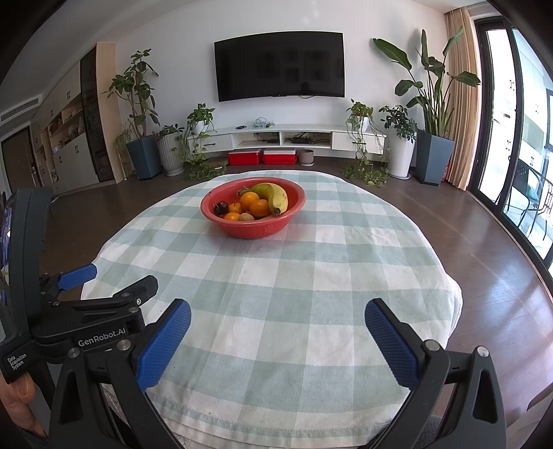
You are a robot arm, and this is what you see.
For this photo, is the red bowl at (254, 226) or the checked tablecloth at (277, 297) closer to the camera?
checked tablecloth
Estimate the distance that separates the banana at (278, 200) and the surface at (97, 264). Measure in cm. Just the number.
38.8
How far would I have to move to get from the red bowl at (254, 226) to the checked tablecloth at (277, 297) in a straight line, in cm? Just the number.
11.8
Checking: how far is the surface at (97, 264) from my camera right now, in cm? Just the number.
31.8
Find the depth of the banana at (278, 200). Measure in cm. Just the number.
32.2
